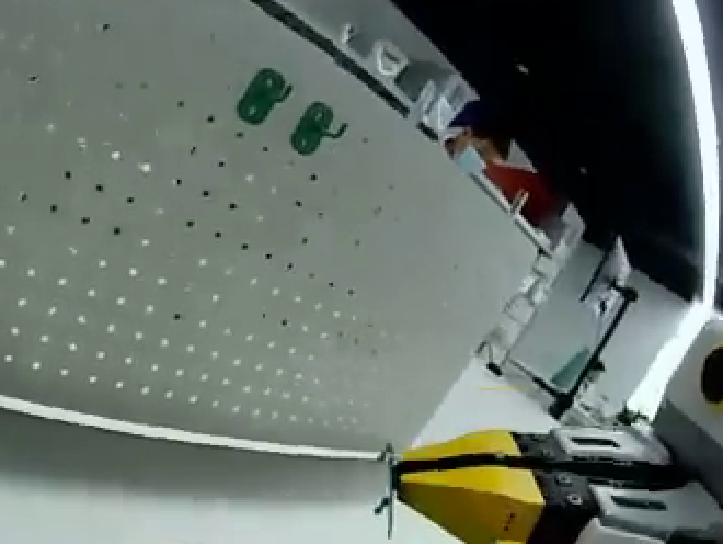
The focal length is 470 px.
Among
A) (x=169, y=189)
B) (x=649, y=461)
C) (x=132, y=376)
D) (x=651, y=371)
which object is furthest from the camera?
(x=651, y=371)

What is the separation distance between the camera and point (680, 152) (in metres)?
2.946

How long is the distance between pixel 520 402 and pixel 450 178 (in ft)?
4.927

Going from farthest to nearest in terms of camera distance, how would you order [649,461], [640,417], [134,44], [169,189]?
[640,417] > [169,189] > [134,44] > [649,461]

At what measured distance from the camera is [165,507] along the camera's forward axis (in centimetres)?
31.5

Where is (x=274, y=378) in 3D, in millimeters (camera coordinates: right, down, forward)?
(-87, 106, 453)

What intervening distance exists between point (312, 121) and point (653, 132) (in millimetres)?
3597

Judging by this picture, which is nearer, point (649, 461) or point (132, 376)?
point (649, 461)

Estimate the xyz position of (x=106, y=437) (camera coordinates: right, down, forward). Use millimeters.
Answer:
(-227, 142, 348)

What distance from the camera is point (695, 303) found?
4.408m

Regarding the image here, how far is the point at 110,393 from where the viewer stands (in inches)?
13.90

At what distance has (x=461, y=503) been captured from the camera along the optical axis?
0.132m

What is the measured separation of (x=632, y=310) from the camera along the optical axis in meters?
4.803

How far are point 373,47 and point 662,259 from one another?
12.732 ft

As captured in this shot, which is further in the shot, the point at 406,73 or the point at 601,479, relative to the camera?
the point at 406,73

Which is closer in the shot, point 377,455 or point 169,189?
point 169,189

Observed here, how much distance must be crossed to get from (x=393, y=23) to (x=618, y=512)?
3531 millimetres

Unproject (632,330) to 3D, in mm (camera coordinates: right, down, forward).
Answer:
(3148, 574, 4703)

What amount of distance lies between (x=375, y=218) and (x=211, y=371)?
210mm

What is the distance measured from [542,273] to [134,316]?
4630mm

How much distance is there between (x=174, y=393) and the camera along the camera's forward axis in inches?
15.41

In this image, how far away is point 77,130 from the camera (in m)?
0.262

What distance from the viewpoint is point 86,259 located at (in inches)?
11.85
